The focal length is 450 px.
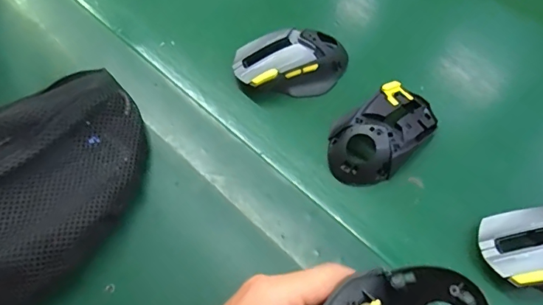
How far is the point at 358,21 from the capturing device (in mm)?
1379

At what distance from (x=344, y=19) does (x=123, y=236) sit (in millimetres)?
1147

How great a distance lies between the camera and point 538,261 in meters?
0.344

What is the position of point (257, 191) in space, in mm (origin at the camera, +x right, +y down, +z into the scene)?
(-12, 34, 395)

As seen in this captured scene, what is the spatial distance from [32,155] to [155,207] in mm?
107

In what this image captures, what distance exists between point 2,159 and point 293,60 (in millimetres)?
265

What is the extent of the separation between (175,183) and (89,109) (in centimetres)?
9.9

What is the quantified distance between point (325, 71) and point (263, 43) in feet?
0.231

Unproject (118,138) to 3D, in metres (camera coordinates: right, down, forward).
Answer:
(-0.136, -0.013, 0.405)

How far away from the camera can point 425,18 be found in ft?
4.271

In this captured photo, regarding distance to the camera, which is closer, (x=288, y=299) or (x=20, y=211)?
(x=288, y=299)

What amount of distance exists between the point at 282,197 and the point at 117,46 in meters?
0.248

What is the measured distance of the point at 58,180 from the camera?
371 mm

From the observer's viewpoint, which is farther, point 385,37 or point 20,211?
point 385,37

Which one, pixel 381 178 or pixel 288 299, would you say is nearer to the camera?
pixel 288 299

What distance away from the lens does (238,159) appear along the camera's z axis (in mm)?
411

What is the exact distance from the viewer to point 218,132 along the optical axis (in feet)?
1.406

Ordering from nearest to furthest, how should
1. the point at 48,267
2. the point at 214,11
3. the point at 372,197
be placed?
the point at 48,267 → the point at 372,197 → the point at 214,11

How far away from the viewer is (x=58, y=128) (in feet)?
1.235

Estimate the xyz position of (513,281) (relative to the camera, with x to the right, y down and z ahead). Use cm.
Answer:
(18.4, 9.8, 34.6)

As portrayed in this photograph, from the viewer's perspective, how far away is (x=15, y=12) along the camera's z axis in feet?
1.717

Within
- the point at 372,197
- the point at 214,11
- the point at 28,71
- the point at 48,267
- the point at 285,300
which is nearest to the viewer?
the point at 285,300

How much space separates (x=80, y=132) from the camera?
38.9 centimetres
